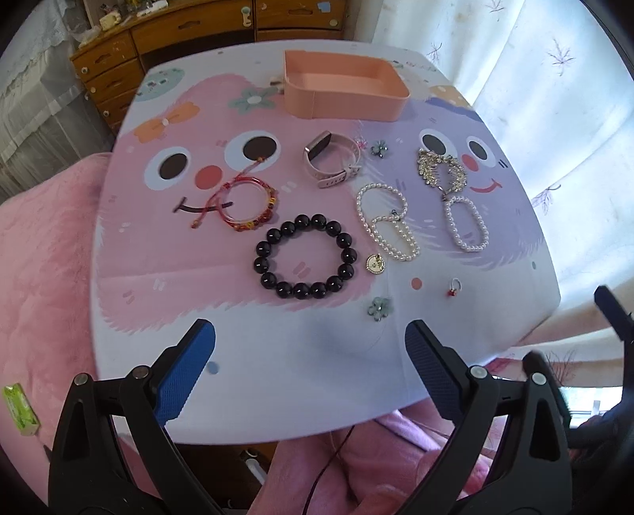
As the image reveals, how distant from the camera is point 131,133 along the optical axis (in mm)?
277

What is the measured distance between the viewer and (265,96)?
1.023ft

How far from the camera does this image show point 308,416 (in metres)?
0.19

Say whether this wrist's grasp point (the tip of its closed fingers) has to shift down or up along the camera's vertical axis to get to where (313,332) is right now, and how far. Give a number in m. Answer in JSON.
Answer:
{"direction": "down", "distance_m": 0.041}

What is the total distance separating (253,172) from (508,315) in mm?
367

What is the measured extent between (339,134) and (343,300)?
190 mm

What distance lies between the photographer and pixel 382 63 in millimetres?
315

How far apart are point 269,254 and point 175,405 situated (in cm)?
17.0

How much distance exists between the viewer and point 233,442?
0.17m

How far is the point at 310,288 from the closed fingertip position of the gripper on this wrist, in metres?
0.09

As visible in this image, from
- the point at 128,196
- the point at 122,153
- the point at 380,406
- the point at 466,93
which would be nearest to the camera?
the point at 380,406

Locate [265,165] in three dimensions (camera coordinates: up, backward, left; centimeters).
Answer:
(9.6, -26.7, 5.3)

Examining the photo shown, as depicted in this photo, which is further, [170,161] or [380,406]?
[170,161]

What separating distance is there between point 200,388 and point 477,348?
0.30m

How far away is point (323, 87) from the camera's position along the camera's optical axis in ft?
1.07

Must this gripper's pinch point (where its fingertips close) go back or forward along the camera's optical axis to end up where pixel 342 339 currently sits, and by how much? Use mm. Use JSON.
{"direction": "forward", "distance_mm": 82}

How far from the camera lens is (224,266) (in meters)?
0.23

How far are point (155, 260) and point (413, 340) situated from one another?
24.6 centimetres

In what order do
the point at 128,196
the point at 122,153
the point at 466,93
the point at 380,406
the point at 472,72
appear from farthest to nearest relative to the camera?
the point at 466,93, the point at 472,72, the point at 122,153, the point at 128,196, the point at 380,406

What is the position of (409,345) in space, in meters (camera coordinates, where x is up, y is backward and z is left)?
(-0.049, -0.109, -0.050)

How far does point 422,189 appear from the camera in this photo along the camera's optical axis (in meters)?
0.28

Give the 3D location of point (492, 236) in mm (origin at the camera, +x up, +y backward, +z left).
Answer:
(16, -264, -247)

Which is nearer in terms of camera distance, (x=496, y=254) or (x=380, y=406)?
(x=380, y=406)

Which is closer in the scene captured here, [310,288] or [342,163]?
[310,288]

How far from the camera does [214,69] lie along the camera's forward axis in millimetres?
339

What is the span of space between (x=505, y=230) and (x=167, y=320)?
43.8 centimetres

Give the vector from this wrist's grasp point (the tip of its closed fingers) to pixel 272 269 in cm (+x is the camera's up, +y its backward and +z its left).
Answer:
(1.5, -9.8, 3.7)
